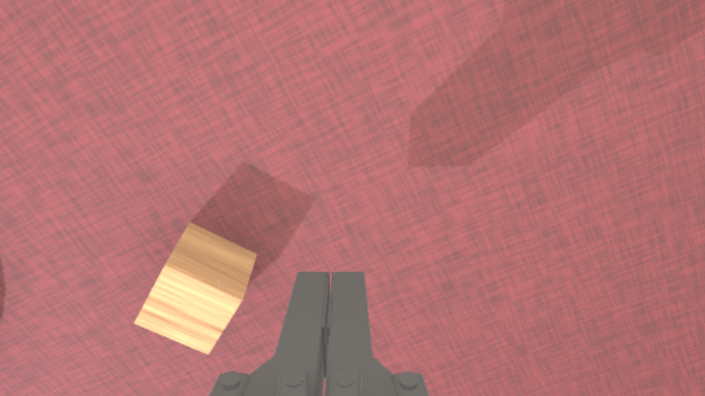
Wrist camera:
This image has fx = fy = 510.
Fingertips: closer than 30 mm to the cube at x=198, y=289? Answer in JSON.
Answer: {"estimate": false}
